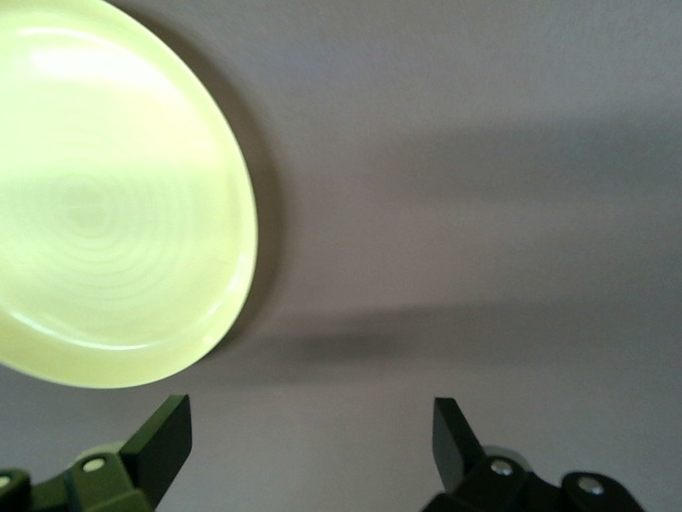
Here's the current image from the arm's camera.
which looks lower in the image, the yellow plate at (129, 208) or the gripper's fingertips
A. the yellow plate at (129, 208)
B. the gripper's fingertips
B
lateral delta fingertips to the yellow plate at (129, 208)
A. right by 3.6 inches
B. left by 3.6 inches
B
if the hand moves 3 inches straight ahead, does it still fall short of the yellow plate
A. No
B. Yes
A
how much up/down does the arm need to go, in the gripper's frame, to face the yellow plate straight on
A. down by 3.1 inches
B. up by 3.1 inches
B
